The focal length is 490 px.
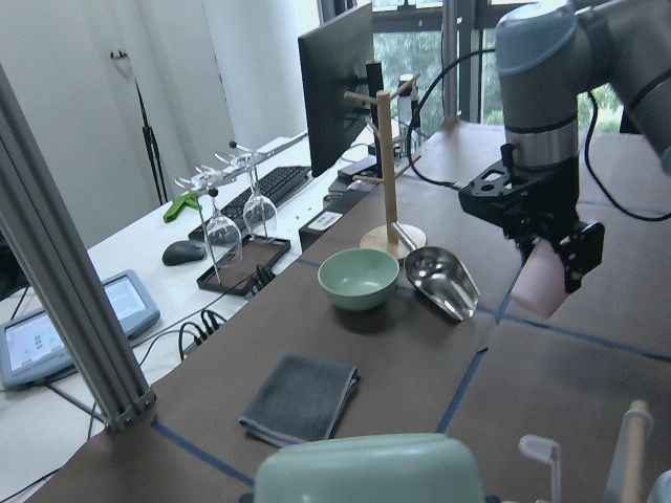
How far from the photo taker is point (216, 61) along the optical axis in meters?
2.343

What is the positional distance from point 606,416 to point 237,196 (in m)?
0.818

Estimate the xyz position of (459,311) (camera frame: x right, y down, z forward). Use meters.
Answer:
(0.176, 0.082, 0.694)

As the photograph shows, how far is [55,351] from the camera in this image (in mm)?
827

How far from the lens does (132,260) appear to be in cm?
102.7

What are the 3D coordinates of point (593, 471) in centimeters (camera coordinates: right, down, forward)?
(26.1, 21.9, 49.1)

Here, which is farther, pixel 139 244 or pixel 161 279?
pixel 139 244

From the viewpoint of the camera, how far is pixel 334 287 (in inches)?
29.98

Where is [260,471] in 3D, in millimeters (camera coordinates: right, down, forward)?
(-20, 56, 126)

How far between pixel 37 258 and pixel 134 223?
65.6cm

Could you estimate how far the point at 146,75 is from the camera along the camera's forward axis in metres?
2.527

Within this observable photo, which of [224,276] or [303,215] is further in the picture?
[303,215]

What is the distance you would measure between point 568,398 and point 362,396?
239 mm

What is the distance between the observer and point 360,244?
33.72 inches

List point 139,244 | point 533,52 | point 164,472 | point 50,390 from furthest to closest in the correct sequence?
1. point 139,244
2. point 50,390
3. point 164,472
4. point 533,52

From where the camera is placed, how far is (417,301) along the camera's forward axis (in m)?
0.725

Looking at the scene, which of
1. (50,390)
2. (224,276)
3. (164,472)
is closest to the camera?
(164,472)

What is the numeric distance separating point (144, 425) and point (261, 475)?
552 mm

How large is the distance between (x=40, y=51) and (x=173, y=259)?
189.7 cm

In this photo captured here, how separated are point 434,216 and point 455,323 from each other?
27.8 centimetres

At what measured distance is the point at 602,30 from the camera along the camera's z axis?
0.455 m

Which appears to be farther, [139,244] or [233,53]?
[233,53]

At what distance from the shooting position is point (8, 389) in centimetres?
78.4
